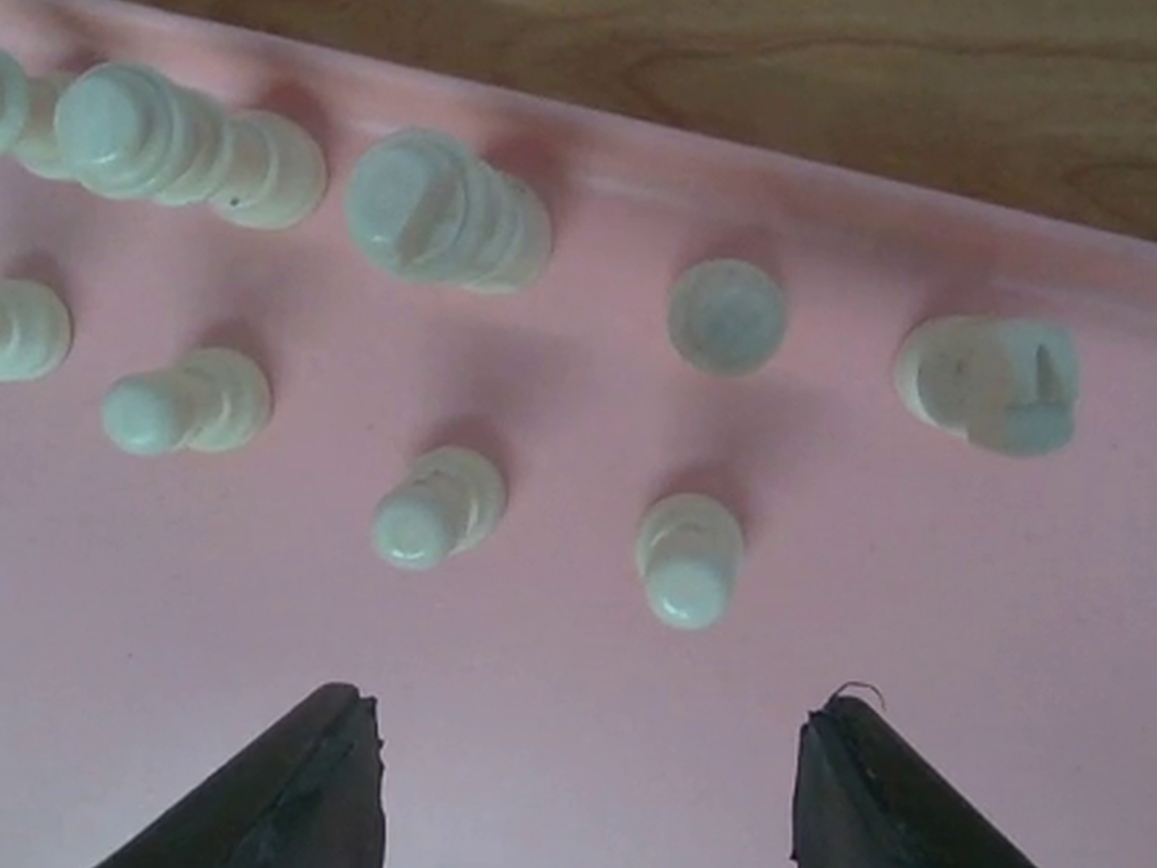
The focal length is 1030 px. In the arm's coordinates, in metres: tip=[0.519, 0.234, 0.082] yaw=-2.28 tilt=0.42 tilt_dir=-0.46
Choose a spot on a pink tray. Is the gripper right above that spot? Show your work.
Pink tray: at (22, 625)
Spot straight below the gripper: (645, 588)
Offset right in the image ≈ -0.104 m
Offset up in the image ≈ -0.010 m
Image right, in the arm's axes = (cos(yaw), sin(yaw)) = (cos(-2.28), sin(-2.28)) = (-0.651, -0.759)
Image up, in the arm's axes = (-sin(yaw), cos(yaw)) = (0.759, -0.651)
Move = offset right * image right + offset up * image up = -0.104 * (-0.651, -0.759) + (-0.010) * (0.759, -0.651) = (0.060, 0.085) m
Goal = tip + move = (0.519, 0.234) + (0.060, 0.085) = (0.579, 0.319) m
Distance to move = sqrt(0.060^2 + 0.085^2) = 0.104 m
Lined up (within 0.02 m)? 0.104 >= 0.02, so no
